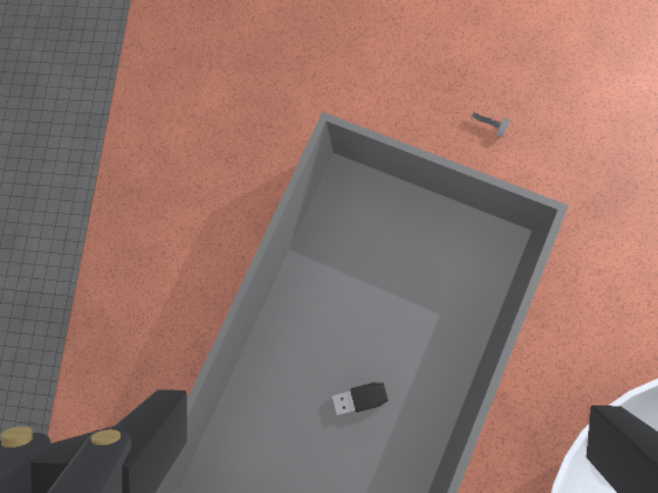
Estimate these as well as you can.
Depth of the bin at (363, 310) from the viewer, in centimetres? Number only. 35.1
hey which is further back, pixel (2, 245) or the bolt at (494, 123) pixel (2, 245)
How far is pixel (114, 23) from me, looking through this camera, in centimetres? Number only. 115.4
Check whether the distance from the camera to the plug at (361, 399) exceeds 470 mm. No.
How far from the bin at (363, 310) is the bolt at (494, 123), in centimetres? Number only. 15.1
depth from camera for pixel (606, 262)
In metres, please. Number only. 0.345
